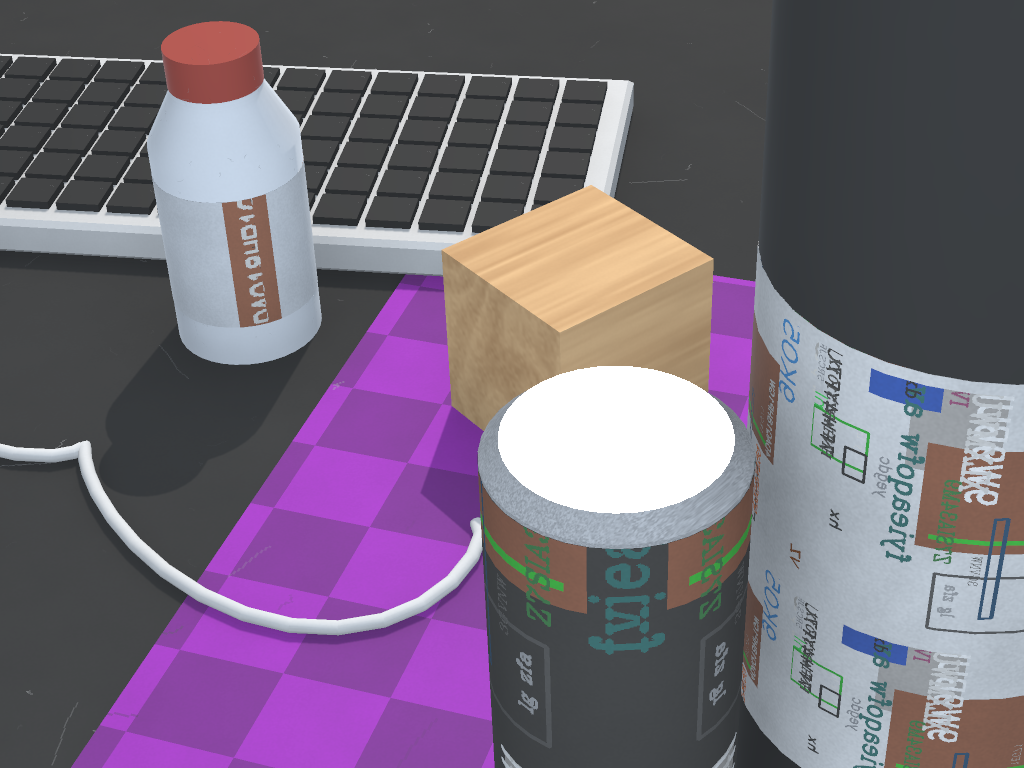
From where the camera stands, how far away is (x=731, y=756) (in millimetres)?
380

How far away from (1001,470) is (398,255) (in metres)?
0.331

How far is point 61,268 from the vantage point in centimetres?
64.6

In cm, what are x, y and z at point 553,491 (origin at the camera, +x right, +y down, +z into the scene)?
(0.8, 2.0, 33.0)

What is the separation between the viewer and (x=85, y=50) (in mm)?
787

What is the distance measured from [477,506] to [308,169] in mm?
184

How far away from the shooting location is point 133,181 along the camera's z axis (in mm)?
661

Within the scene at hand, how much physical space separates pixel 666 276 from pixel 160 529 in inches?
6.52

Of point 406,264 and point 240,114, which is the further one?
point 406,264

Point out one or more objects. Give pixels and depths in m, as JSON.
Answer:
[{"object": "bottle", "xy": [232, 200], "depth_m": 0.558}]

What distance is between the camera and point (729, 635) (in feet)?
1.159

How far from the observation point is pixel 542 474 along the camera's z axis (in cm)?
33.4

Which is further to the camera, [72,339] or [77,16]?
[77,16]

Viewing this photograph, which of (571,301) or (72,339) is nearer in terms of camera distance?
(571,301)

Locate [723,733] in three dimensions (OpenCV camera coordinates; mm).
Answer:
(43, 72, 370)

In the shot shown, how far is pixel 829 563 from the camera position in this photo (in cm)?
35.9

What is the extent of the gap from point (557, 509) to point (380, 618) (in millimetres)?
174

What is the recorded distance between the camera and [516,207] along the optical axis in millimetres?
636
